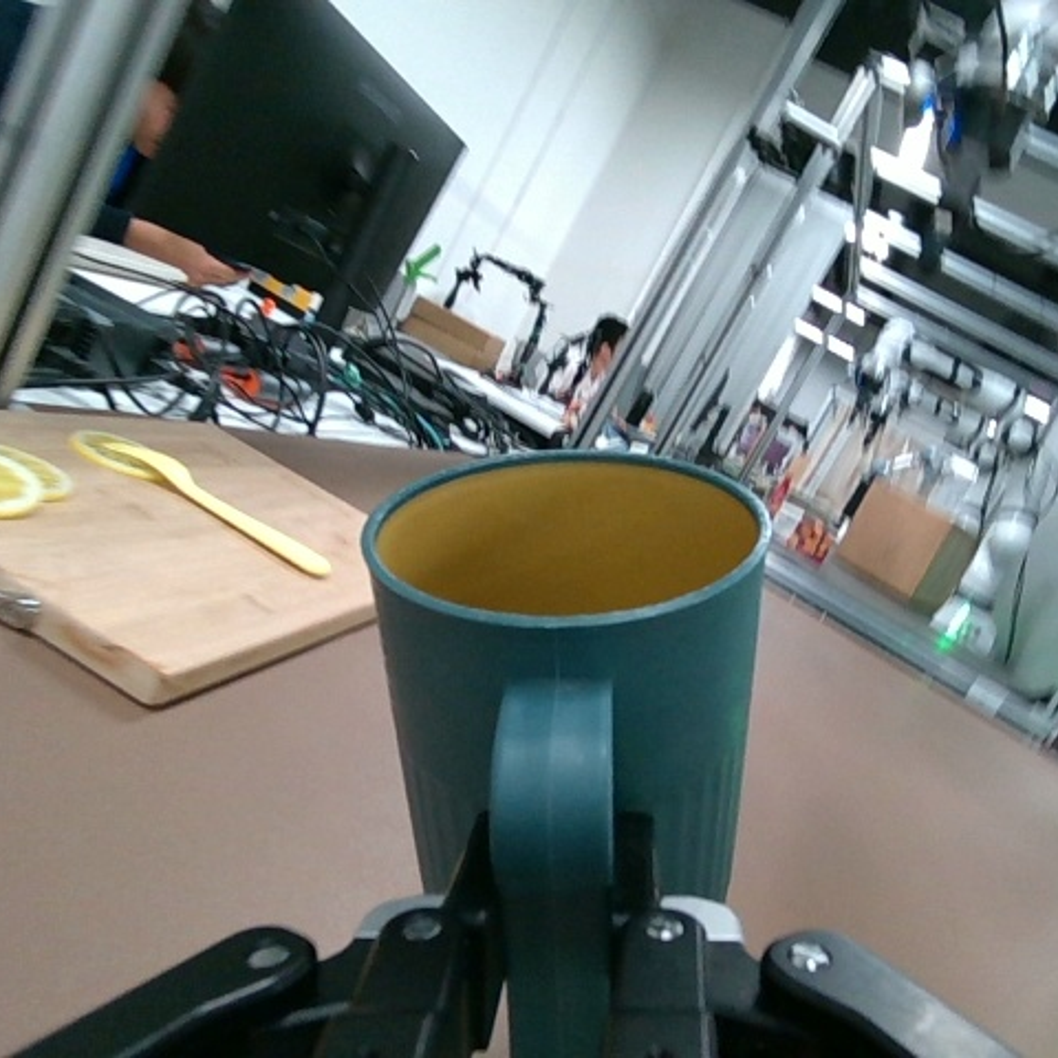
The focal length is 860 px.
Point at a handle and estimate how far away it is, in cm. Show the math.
Position in the image: (552, 759)
Edge pixels: (494, 869), (611, 869)
Size in pixels = 611 − 494 = 117 px
Physical size ≈ 1.6 cm
Depth = focal length × physical size ÷ size in pixels = 860 × 1.6 ÷ 117 = 11.8 cm
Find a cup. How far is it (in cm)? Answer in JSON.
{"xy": [567, 596], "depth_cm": 20.1}
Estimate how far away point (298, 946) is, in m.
0.112
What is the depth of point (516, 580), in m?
0.196
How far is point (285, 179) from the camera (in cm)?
100.7
